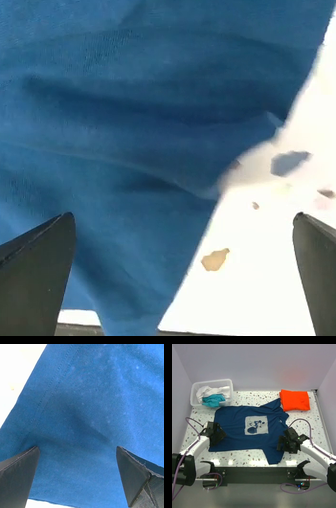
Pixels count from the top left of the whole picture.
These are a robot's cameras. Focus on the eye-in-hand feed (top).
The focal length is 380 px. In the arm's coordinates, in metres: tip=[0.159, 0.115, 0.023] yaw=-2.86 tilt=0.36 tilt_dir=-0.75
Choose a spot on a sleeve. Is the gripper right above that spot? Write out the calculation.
Sleeve: at (93, 133)
Going straight down, the gripper lands at: (189, 201)
Error right in the image ~ -0.036 m
Error up in the image ~ 0.032 m
Image right, in the arm's axes = (cos(yaw), sin(yaw)) = (cos(-2.86), sin(-2.86)) = (-0.961, -0.278)
Image up, in the arm's axes = (-sin(yaw), cos(yaw)) = (0.278, -0.961)
Move = error right * image right + error up * image up = -0.036 * (-0.961, -0.278) + 0.032 * (0.278, -0.961) = (0.043, -0.021) m
New position = tip + move = (0.159, 0.115) + (0.043, -0.021) = (0.202, 0.094) m
Distance to move = sqrt(0.043**2 + (-0.021)**2) = 0.048 m
Lined up (within 0.02 m)? 0.048 >= 0.02, so no
